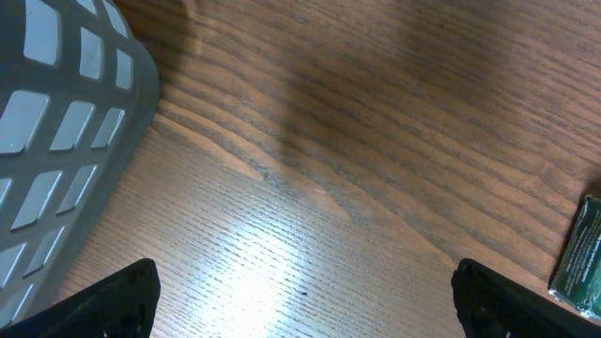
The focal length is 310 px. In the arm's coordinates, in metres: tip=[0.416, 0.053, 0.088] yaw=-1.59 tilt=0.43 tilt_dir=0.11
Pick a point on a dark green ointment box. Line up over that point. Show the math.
Dark green ointment box: at (575, 289)
Going straight down, the gripper lands at: (311, 218)
Error right in the picture ≈ 0.151 m
Error up in the picture ≈ -0.035 m
Picture right, in the arm's axes = (cos(yaw), sin(yaw)) = (cos(-1.59), sin(-1.59)) = (-0.019, -1.000)
Picture up, in the arm's axes = (-sin(yaw), cos(yaw)) = (1.000, -0.019)
Move = error right × picture right + error up × picture up = 0.151 × (-0.019, -1.000) + (-0.035) × (1.000, -0.019) = (-0.038, -0.150) m
Target = tip + move = (0.416, 0.053) + (-0.038, -0.150) = (0.378, -0.097) m
Length of the move = √((-0.038)² + (-0.150)²) = 0.155 m
Lined up already (within 0.02 m)? 0.155 ≥ 0.02, so no
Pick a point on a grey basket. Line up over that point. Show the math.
Grey basket: at (80, 78)
Going straight down, the gripper lands at: (311, 218)
Error right in the picture ≈ -0.089 m
Error up in the picture ≈ 0.068 m
Picture right, in the arm's axes = (cos(yaw), sin(yaw)) = (cos(-1.59), sin(-1.59)) = (-0.019, -1.000)
Picture up, in the arm's axes = (-sin(yaw), cos(yaw)) = (1.000, -0.019)
Move = error right × picture right + error up × picture up = -0.089 × (-0.019, -1.000) + 0.068 × (1.000, -0.019) = (0.070, 0.088) m
Target = tip + move = (0.416, 0.053) + (0.070, 0.088) = (0.486, 0.141) m
Length of the move = √(0.070² + 0.088²) = 0.112 m
Lined up already (within 0.02 m)? 0.112 ≥ 0.02, so no
